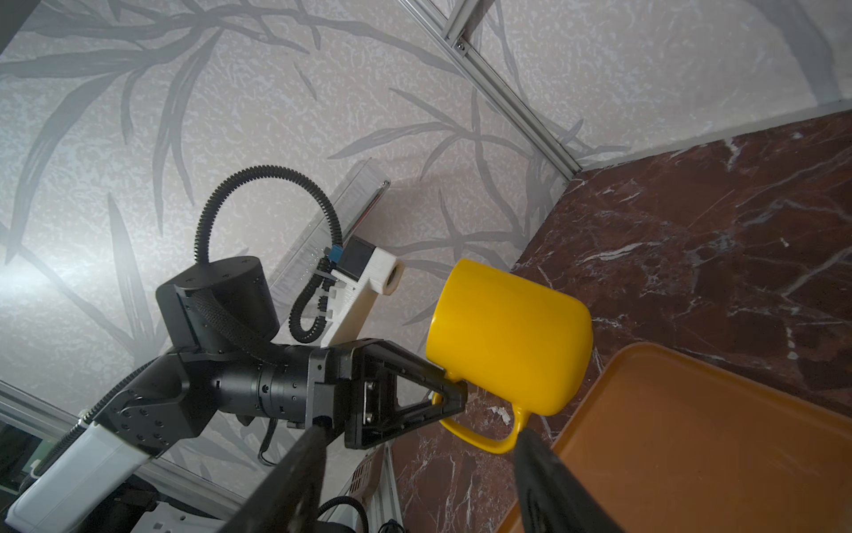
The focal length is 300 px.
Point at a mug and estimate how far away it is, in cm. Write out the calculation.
Location: (507, 332)
Edge pixels: (428, 336), (576, 392)
Apparent size = √((576 - 428)² + (392 - 336)²) = 158 px
Physical size ≈ 9.5 cm
Distance = focal length × physical size / apparent size = 300 × 9.5 / 158 = 18.0 cm
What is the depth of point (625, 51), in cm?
44.3
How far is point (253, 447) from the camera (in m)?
0.664
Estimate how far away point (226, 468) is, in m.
0.657
